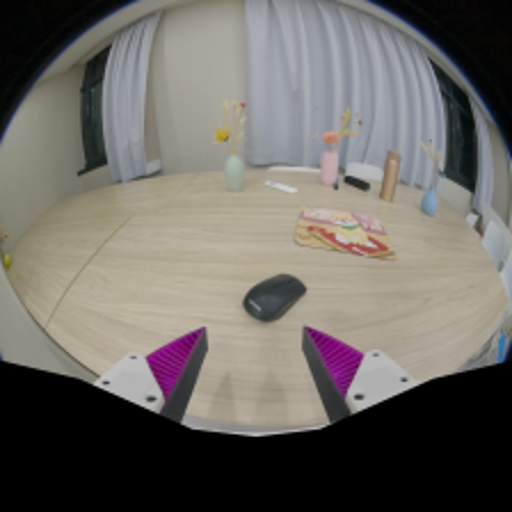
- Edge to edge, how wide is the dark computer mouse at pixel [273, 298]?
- About 0.055m
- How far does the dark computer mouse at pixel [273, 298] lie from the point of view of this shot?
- About 0.285m
